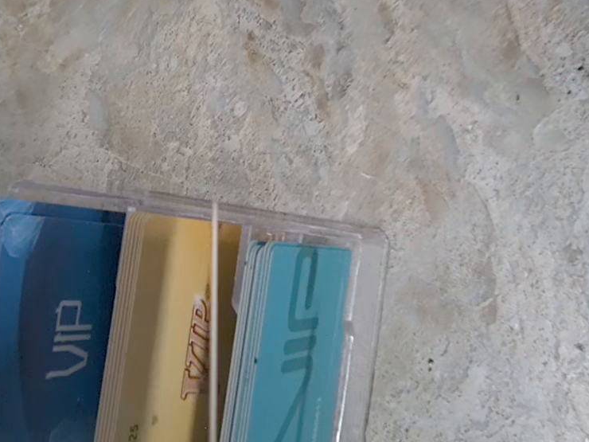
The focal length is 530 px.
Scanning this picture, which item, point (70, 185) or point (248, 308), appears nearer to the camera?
point (248, 308)

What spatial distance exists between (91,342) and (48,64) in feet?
0.365

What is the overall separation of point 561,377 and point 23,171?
0.214 meters

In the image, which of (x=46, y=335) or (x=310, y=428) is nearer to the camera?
(x=46, y=335)

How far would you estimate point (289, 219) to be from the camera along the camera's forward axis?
7.92 inches

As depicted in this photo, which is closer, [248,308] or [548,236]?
[248,308]

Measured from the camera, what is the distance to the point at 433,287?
210 millimetres

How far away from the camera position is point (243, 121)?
204mm

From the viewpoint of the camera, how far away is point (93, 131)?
0.202 metres

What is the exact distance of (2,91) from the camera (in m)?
0.199

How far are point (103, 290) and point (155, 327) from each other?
22mm

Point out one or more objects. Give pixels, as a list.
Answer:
- thin card [213, 326]
- clear box [372, 295]

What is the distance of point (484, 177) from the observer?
0.210 metres

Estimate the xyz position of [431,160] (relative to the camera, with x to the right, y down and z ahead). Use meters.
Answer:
(0.049, -0.022, 0.208)

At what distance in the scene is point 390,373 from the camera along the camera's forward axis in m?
0.210

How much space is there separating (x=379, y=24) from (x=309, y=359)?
11.8cm

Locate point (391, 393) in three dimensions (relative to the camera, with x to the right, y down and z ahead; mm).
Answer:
(33, 58, 210)

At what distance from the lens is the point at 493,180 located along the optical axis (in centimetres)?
21.0
